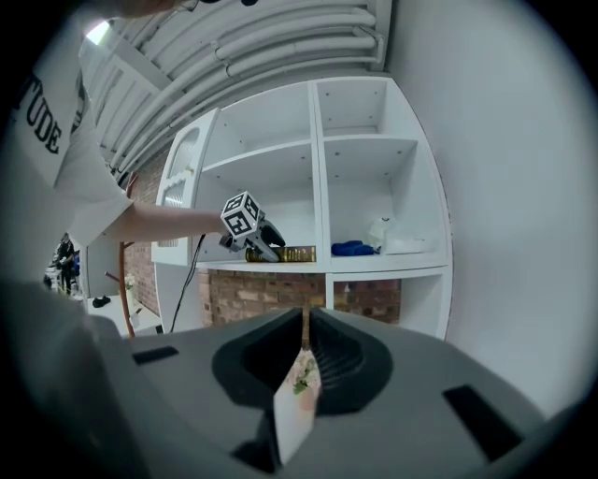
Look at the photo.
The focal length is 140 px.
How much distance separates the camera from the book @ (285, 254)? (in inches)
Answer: About 15.5 in.
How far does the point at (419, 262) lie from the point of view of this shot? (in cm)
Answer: About 25.5 cm.
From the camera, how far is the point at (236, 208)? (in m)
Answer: About 0.299 m.
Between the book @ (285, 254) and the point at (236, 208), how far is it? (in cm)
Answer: About 17.8 cm.
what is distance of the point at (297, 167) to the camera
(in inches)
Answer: About 17.3 in.
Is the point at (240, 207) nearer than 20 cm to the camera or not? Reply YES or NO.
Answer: NO.
